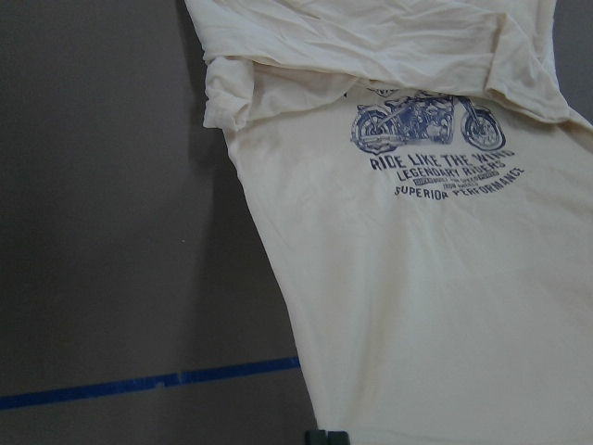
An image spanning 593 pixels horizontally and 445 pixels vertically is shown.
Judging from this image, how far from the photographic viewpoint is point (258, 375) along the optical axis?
1.214ft

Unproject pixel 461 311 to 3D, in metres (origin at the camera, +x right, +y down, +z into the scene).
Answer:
(0.144, 0.075, 0.375)

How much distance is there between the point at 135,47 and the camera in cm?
37.8

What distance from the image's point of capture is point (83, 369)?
0.345 m

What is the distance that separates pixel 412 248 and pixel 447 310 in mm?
60

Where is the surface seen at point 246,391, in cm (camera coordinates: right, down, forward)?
(-4.3, 14.2, 36.7)

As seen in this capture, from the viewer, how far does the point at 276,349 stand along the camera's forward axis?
380 mm

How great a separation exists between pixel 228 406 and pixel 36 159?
25.8 cm

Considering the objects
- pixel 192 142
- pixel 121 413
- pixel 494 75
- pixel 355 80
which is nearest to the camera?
pixel 121 413

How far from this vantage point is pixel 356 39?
0.404 m

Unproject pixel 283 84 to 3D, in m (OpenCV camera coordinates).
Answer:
(-0.012, -0.130, 0.400)

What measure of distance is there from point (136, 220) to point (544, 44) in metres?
0.473

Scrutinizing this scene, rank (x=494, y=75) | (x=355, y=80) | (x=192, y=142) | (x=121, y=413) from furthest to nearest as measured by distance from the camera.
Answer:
(x=494, y=75) → (x=355, y=80) → (x=192, y=142) → (x=121, y=413)

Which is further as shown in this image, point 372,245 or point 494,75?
point 494,75

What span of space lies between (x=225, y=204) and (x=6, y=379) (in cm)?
21.8

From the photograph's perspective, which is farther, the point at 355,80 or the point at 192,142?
the point at 355,80

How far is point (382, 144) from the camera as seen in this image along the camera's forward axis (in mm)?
431

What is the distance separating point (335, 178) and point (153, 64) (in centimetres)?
19.1

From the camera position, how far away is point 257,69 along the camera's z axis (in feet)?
1.239

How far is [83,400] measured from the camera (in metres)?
0.336

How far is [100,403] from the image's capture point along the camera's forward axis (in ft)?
1.111

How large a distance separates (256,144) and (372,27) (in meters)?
0.159

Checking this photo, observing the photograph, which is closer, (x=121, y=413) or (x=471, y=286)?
(x=121, y=413)
